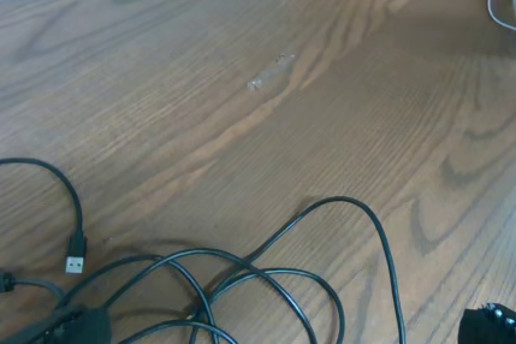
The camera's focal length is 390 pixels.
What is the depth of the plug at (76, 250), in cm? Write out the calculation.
Real size ≈ 3.7 cm
Endpoints: (74, 274), (79, 229)
Apparent size = √((79 - 74)² + (274 - 229)²) = 45 px
Distance = focal length · real size / apparent size = 390 · 3.7 / 45 = 32.1 cm
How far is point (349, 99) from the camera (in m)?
0.47
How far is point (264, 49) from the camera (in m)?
0.49
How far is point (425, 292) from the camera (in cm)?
36.3
